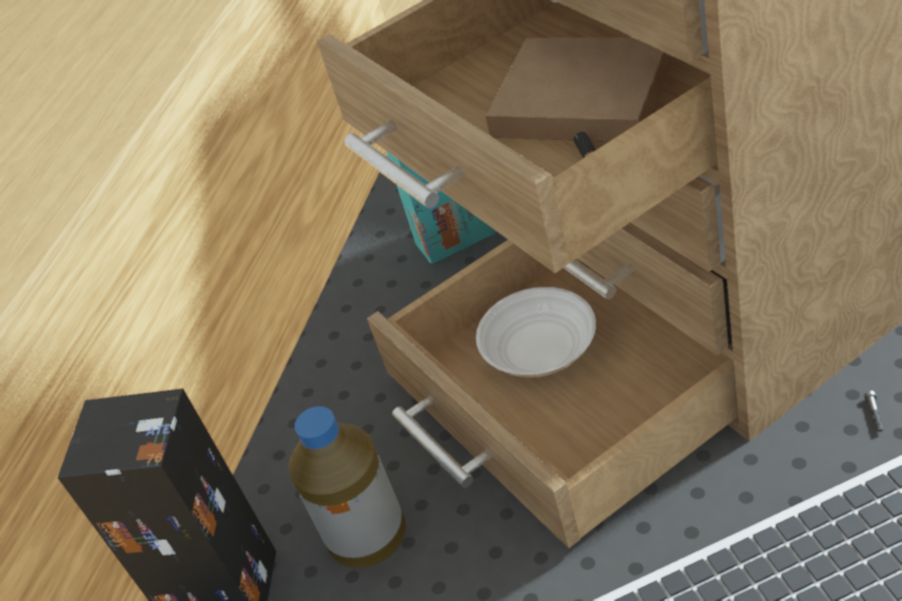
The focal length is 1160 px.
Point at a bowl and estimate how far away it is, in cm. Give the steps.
Pixel: (536, 331)
Endpoints: (476, 332), (594, 332)
Size in pixels = 594 - 476 = 118 px
Actual size ≈ 10.5 cm
Depth = focal length · actual size / size in pixels = 1160 · 10.5 / 118 = 103.2 cm
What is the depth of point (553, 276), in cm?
110.3
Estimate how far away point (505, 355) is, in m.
1.03
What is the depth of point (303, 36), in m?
1.58
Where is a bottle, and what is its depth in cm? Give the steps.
Pixel: (346, 489)
Endpoints: (304, 505), (382, 466)
Size in pixels = √((382 - 304)² + (505 - 466)²) = 87 px
Actual size ≈ 6.6 cm
Depth = focal length · actual size / size in pixels = 1160 · 6.6 / 87 = 88.0 cm
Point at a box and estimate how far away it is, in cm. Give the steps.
Pixel: (166, 500)
Endpoints: (104, 541), (229, 470)
Size in pixels = √((229 - 104)² + (541 - 470)²) = 144 px
Actual size ≈ 10.2 cm
Depth = focal length · actual size / size in pixels = 1160 · 10.2 / 144 = 82.2 cm
